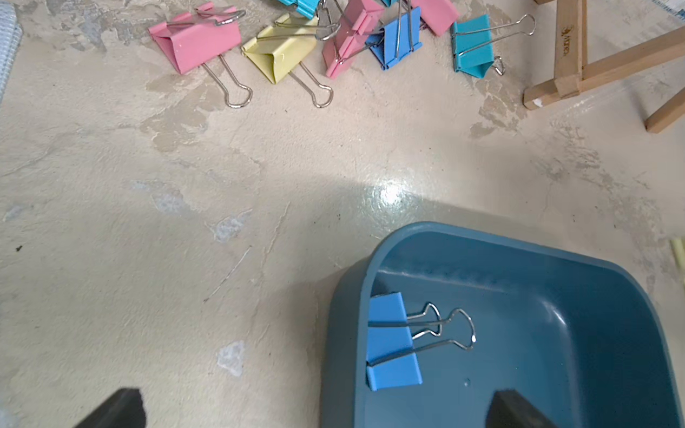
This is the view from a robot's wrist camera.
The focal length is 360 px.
Which one is closer to the lens, the point at column 282, row 170 or the point at column 632, row 160, in this image?
the point at column 282, row 170
How far back from the lens is the point at column 166, row 13?
23.1 centimeters
Could you estimate how far the point at column 429, row 332 is from the camera?
25.5 centimeters
